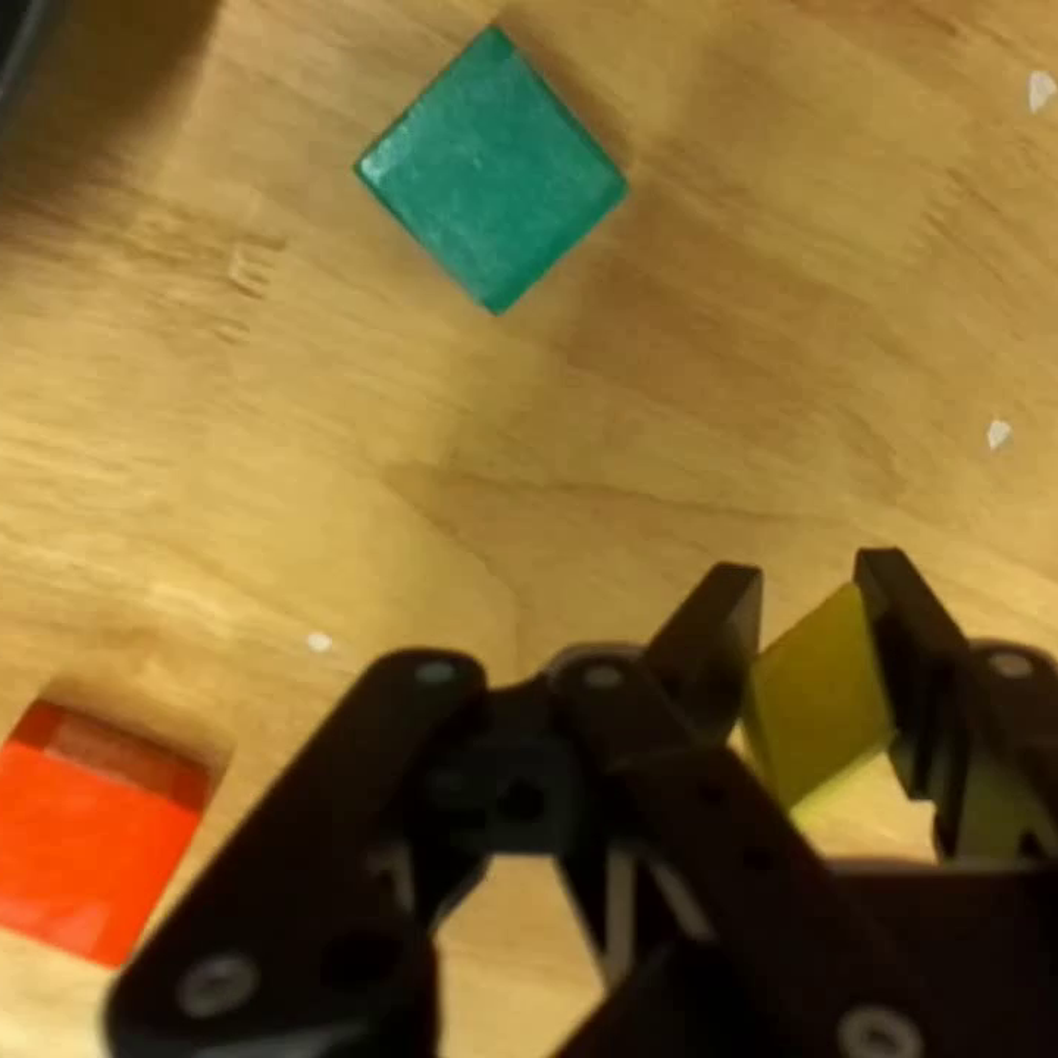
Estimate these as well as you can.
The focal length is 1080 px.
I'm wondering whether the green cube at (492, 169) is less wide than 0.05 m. yes
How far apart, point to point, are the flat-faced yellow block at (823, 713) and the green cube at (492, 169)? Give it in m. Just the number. 0.102
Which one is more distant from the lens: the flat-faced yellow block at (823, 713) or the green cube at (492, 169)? green cube
